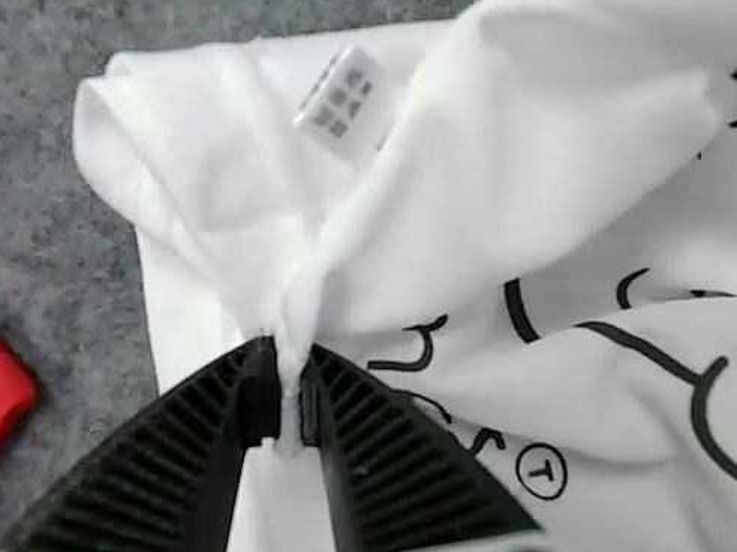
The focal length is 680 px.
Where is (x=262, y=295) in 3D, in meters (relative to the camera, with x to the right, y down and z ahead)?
(-0.021, 0.004, 0.135)

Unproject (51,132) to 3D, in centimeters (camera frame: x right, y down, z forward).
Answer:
(-7.0, -3.2, 14.5)

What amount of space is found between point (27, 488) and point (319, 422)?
0.073 metres

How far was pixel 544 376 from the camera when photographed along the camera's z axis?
0.453ft

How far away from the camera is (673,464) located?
0.144 metres

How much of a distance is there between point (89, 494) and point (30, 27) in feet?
0.359

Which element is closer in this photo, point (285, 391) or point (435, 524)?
point (435, 524)

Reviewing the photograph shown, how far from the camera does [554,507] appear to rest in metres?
0.144

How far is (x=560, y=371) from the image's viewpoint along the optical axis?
13.8 centimetres

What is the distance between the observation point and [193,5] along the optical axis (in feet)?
0.482

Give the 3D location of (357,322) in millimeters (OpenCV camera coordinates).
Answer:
(-2, 9, 134)

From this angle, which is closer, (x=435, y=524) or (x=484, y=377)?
(x=435, y=524)

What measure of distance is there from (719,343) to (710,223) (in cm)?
2.4

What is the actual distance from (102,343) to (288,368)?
0.046 m

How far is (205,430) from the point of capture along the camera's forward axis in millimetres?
103

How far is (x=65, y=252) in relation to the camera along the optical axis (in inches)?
5.71

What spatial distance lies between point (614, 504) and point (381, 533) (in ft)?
0.254

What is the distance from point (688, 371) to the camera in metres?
0.143

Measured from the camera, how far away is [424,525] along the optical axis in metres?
0.087

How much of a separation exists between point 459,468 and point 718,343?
7.5 centimetres
